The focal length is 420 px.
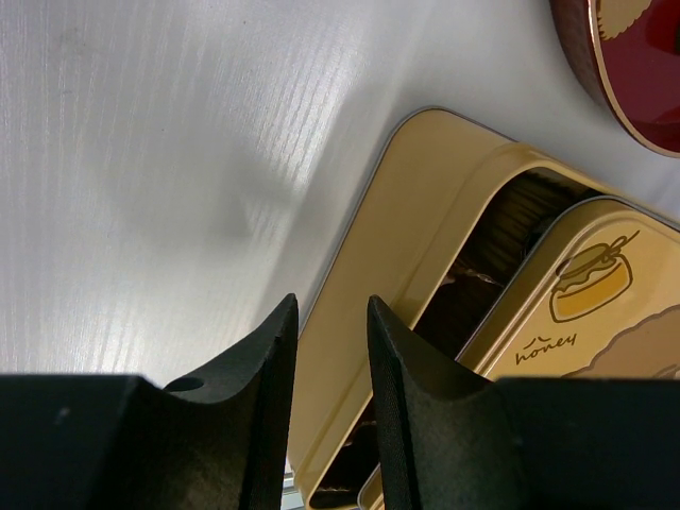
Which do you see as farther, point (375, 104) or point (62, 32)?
point (375, 104)

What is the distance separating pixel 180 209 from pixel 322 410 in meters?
0.098

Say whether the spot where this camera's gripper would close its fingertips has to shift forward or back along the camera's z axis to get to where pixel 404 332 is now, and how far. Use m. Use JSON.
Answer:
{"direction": "back", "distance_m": 0.040}

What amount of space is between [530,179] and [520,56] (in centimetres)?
5.7

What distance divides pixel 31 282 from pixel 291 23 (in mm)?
118

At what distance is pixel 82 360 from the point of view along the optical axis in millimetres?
160

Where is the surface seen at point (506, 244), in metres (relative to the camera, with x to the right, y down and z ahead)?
(0.059, -0.004, 0.149)

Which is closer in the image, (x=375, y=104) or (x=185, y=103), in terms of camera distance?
(x=185, y=103)

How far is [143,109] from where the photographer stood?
0.123 meters

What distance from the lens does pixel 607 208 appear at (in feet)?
0.433

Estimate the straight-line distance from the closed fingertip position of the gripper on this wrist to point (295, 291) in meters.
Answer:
0.039

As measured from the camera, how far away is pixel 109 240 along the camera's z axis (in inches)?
5.49

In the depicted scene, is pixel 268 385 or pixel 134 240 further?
pixel 134 240

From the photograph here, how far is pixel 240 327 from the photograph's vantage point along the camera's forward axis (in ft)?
0.601

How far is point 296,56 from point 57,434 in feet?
0.418

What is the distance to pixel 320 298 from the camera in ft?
0.613

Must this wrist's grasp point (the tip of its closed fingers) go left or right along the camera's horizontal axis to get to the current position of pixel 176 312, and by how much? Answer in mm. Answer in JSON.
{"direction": "left", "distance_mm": 62}

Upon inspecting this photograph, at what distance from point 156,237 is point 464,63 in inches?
5.16

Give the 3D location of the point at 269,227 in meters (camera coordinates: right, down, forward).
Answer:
(-0.028, -0.011, 0.162)

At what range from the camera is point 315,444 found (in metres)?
0.173

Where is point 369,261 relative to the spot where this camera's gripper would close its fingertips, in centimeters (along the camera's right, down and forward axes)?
(1.4, -1.6, 1.2)

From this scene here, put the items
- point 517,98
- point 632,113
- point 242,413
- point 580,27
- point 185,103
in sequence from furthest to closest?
point 632,113
point 517,98
point 580,27
point 185,103
point 242,413

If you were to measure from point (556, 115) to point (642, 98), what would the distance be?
0.168 feet

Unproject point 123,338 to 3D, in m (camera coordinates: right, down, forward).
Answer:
(-0.085, 0.032, 0.162)

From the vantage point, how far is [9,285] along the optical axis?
0.440 ft

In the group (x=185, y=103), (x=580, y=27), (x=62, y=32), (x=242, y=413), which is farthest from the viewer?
(x=580, y=27)

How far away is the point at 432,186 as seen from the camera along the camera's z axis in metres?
0.139
